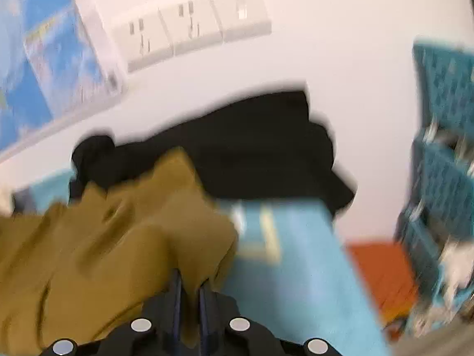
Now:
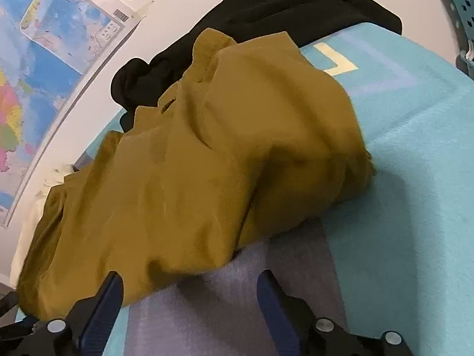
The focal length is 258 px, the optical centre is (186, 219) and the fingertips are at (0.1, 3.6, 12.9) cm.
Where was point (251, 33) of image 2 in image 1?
[217, 177]
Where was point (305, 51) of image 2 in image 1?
[249, 207]
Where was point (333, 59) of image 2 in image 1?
[268, 235]
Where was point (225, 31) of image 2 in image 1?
[195, 160]
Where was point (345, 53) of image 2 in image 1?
[280, 232]
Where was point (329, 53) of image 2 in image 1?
[268, 226]
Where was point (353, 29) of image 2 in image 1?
[302, 208]
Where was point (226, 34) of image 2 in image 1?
[193, 168]
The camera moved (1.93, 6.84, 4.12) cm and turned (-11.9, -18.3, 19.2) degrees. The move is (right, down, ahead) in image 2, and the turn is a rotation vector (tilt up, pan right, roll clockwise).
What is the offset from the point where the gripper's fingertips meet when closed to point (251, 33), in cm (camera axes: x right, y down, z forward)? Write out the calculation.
Same point in image 1: (217, 177)
Lens distortion: too large to triangulate
Depth ≈ 20.6 cm
Right of the camera ≈ 6.6 cm
Down from the camera ≈ -18.9 cm
Offset = (right, down, depth) - fingertips = (6.6, -18.9, 20.6) - (0.1, 3.6, 12.9) = (6.5, -22.5, 7.7) cm
Between the fingers? no
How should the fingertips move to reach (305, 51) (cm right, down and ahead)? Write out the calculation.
Same point in image 1: (249, 207)
Lens distortion: too large to triangulate
Depth ≈ 18.4 cm
Right of the camera ≈ 11.1 cm
Down from the camera ≈ -15.7 cm
Offset = (right, down, depth) - fingertips = (11.1, -15.7, 18.4) - (0.1, 3.6, 12.9) = (11.0, -19.3, 5.5) cm
Between the fingers? no
